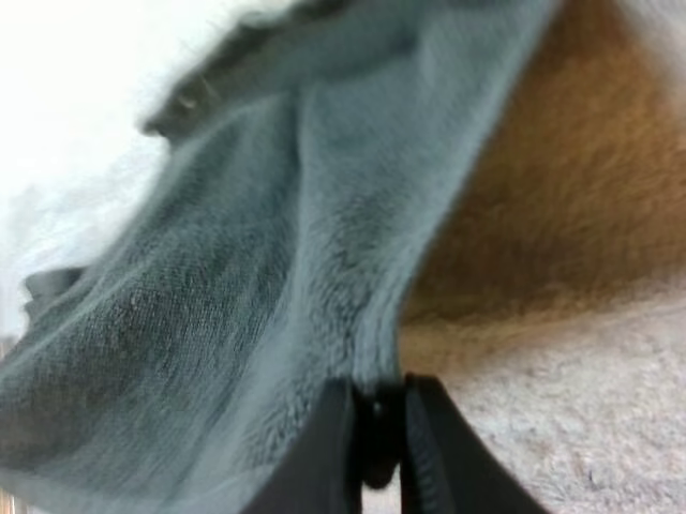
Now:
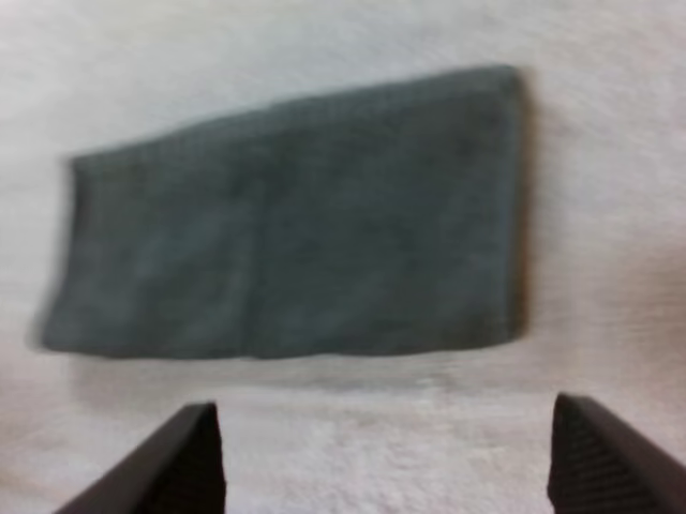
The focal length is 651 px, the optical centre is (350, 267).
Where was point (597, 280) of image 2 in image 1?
out of view
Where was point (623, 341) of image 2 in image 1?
out of view
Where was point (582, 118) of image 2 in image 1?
out of view
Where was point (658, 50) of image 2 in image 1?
out of view
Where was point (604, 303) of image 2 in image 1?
out of view
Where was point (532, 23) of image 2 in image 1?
out of view
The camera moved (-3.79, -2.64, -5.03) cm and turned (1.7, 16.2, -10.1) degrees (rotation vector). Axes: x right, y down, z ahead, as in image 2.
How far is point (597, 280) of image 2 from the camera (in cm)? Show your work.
Match in image 1: out of view, so can't triangulate
Estimated depth ≈ 26.4 cm
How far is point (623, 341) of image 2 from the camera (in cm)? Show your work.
Match in image 1: out of view, so can't triangulate
Estimated depth ≈ 25.8 cm
